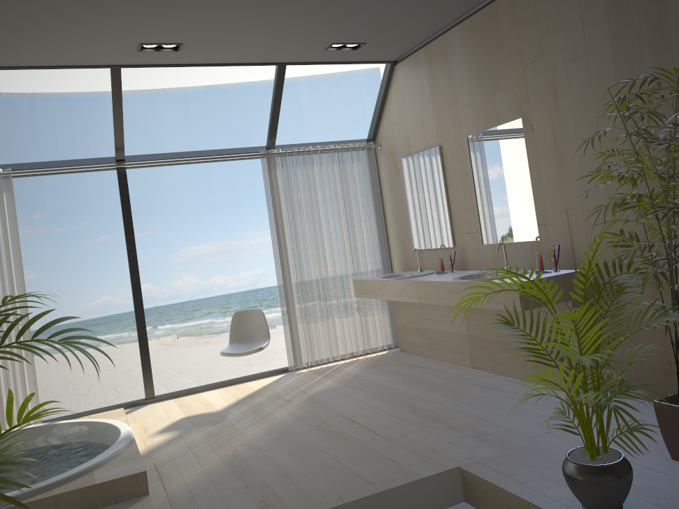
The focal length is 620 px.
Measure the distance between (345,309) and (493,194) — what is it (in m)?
1.99

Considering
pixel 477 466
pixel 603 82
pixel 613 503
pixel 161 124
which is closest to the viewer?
pixel 613 503

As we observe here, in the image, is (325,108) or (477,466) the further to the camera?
(325,108)

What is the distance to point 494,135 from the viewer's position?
4.58m

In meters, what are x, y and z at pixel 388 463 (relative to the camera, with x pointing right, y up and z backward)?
(0.25, -1.08, -3.27)

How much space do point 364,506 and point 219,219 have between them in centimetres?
1342

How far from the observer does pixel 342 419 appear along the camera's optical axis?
4.15 m

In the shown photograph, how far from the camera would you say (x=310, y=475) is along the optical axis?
3.26 metres

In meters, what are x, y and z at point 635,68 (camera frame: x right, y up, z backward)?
(1.64, 1.03, -3.39)

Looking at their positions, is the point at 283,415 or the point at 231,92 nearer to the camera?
the point at 283,415

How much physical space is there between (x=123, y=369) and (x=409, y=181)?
37.7 feet

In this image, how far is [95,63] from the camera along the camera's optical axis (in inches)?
182

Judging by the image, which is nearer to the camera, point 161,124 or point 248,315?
point 248,315

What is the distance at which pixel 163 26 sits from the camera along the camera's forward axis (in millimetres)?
4069

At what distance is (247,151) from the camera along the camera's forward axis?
5795 mm

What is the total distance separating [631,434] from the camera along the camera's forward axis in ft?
7.85

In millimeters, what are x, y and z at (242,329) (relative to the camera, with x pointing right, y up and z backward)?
(-843, -654, -5451)

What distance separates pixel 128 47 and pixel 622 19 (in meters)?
3.26

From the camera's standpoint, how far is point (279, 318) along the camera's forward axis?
16.1m

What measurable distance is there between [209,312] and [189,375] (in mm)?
1607

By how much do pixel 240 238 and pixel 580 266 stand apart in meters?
14.0

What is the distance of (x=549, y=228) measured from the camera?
420 centimetres

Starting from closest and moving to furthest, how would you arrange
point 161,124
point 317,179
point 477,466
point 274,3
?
point 477,466
point 274,3
point 317,179
point 161,124
